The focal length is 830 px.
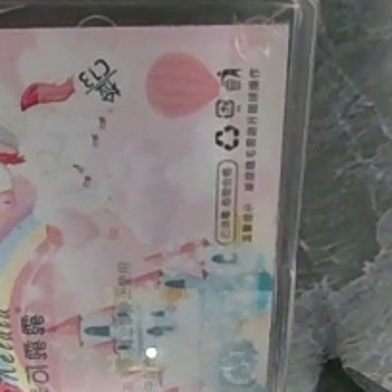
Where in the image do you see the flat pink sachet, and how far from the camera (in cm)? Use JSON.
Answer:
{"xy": [108, 291], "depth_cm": 12.6}

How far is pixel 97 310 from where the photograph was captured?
12.7 centimetres

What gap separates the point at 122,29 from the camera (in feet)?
0.368

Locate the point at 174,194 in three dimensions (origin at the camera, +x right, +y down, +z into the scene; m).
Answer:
(-0.003, 0.000, 0.120)

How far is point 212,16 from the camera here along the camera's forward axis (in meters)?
0.125

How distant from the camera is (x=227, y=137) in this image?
118mm

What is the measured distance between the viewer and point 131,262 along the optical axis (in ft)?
0.407

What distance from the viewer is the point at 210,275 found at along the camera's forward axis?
4.95 inches

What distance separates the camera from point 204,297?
0.127 m

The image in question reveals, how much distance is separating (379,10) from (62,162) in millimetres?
51

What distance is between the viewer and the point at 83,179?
0.390 feet

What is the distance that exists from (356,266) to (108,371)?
0.045 metres

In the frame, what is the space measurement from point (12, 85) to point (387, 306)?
0.074m

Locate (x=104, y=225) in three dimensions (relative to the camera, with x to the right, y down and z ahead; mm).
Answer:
(-14, 5, 122)
